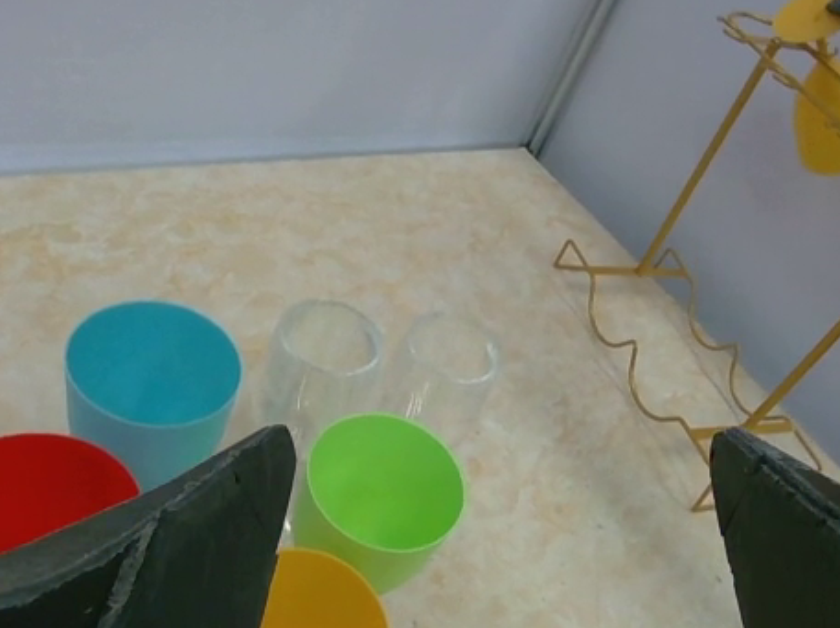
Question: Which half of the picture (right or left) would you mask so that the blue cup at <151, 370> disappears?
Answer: Left

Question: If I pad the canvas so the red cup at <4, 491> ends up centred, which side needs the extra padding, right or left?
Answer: Left

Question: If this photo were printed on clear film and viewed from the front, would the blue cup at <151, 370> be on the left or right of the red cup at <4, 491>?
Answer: Right

